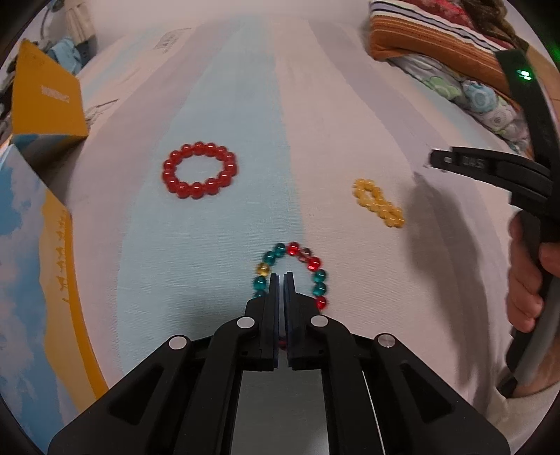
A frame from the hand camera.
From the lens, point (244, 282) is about 5.8 inches away.
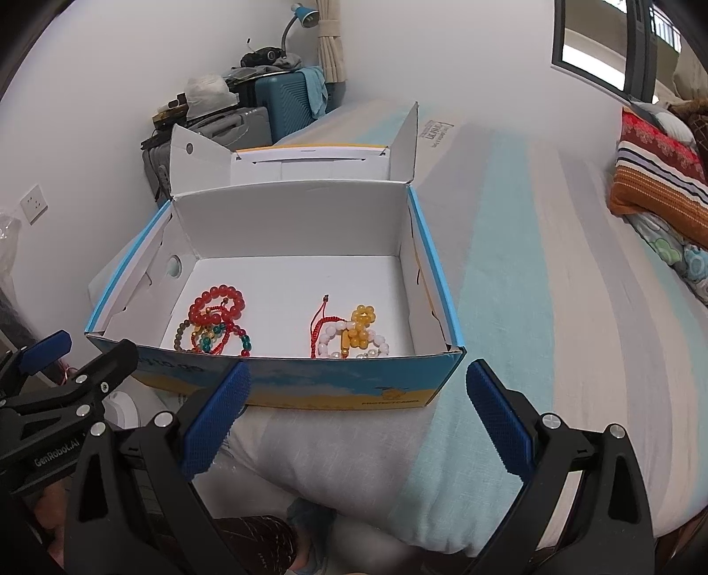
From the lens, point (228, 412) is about 3.3 inches away.
